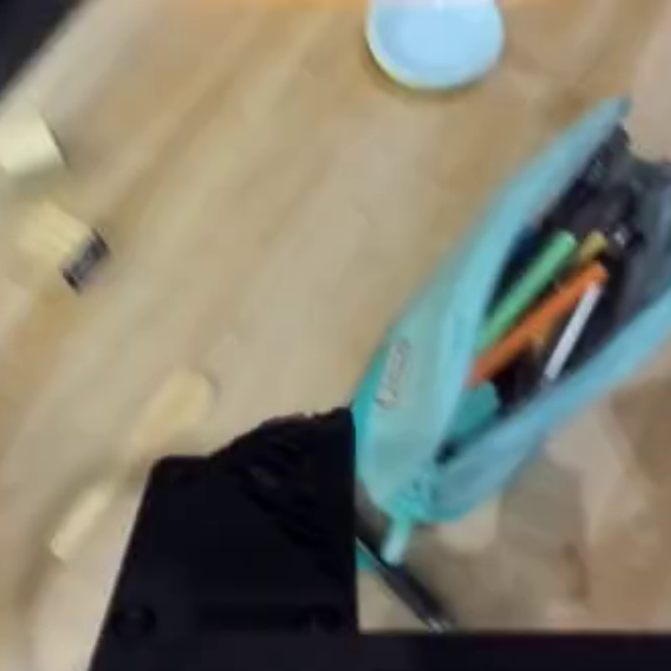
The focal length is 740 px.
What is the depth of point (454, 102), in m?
0.443
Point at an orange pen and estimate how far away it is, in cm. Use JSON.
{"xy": [537, 322], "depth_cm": 36.4}
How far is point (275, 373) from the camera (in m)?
0.391
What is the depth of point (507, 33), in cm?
45.9
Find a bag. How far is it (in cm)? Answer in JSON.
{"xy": [425, 480], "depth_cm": 31.3}
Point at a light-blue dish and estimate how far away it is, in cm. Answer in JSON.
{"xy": [434, 37], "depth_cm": 44.5}
